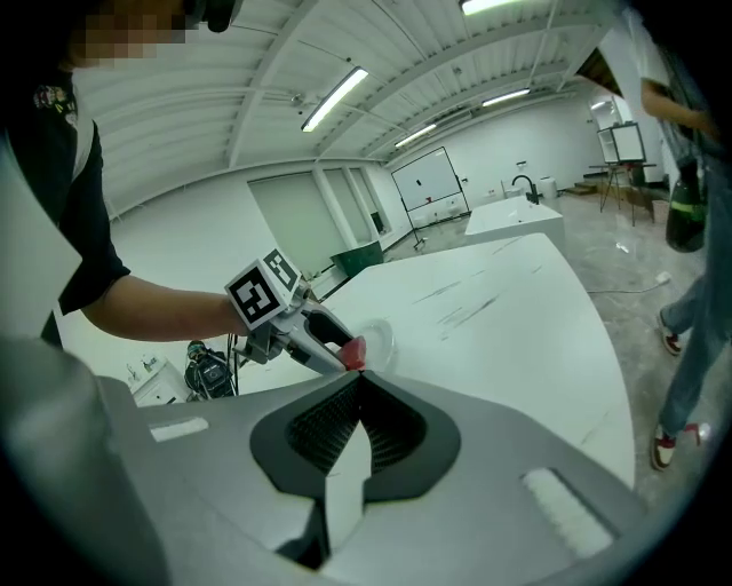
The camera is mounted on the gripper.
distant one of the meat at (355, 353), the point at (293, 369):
point at (293, 369)
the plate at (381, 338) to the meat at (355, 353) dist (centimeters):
8
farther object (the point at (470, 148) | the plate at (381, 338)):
point at (470, 148)
